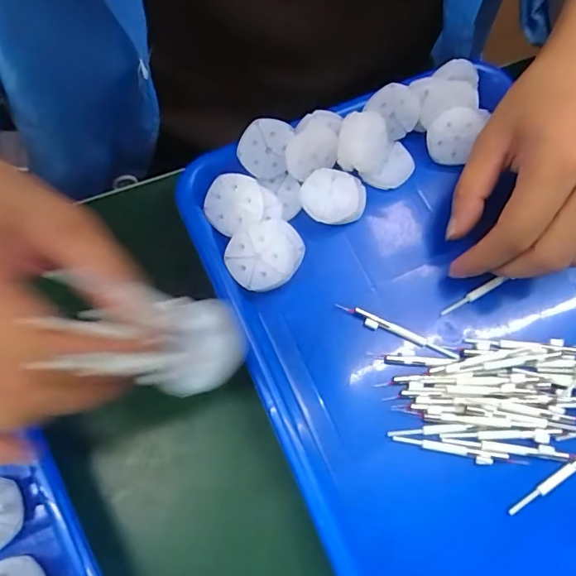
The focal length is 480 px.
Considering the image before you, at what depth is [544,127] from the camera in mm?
255

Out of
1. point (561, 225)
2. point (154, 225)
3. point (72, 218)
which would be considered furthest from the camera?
point (154, 225)

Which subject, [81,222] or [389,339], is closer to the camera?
[81,222]

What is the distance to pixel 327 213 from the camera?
31.2cm

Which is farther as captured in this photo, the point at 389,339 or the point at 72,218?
the point at 389,339

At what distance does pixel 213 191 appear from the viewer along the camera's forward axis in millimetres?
308

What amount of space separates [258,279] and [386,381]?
9.9 cm

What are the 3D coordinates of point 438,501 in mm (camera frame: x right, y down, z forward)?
(84, 119, 268)

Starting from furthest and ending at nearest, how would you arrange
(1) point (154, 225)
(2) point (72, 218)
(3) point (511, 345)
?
(1) point (154, 225), (3) point (511, 345), (2) point (72, 218)

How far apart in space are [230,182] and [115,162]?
0.346 ft

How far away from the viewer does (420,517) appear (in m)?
0.263

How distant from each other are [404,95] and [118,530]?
32.0cm

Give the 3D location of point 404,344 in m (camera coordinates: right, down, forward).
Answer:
(0.071, 0.035, 0.296)

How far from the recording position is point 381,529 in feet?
0.844

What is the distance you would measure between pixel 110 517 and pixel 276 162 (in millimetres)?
234

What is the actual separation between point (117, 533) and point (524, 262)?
0.274 m

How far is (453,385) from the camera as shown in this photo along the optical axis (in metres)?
0.284

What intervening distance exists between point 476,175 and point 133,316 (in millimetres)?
215

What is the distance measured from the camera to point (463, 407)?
280 mm

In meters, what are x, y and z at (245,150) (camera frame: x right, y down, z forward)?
(-0.027, -0.088, 0.307)

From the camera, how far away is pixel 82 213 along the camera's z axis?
0.207 metres

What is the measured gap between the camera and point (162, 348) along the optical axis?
19.9 cm

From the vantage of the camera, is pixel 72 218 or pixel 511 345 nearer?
pixel 72 218
